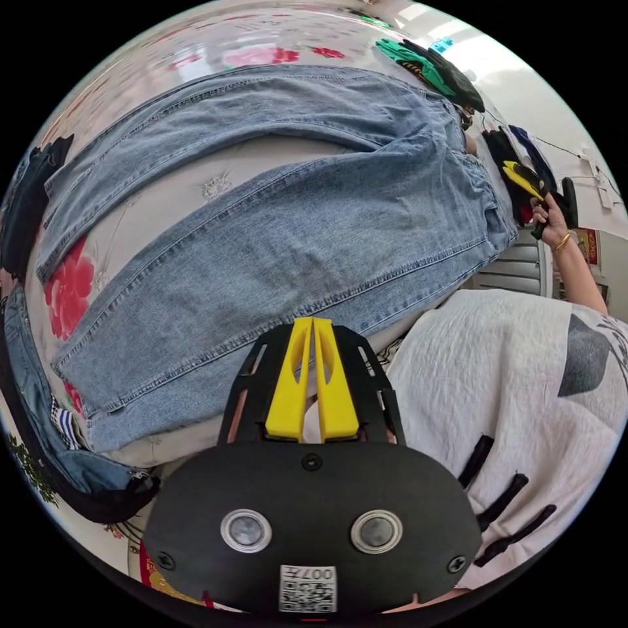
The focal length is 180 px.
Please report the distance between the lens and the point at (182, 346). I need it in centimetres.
20.2 centimeters.
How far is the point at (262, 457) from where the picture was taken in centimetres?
4.6 centimeters.
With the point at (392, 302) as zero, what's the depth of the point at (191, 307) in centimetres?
-7.0 centimeters.
